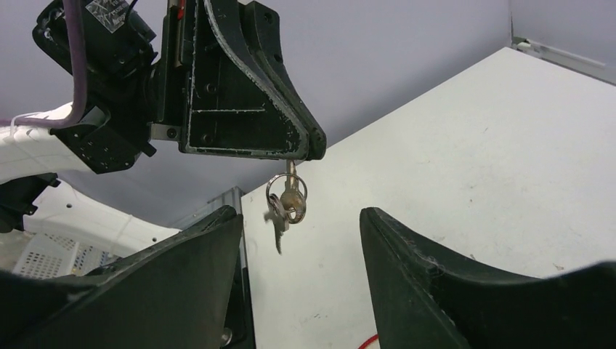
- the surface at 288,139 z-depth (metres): 0.154
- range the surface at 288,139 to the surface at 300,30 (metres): 0.536
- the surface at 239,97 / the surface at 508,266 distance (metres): 0.406
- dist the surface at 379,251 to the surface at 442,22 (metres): 0.711
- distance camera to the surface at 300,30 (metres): 0.620
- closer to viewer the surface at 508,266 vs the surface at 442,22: surface at 508,266
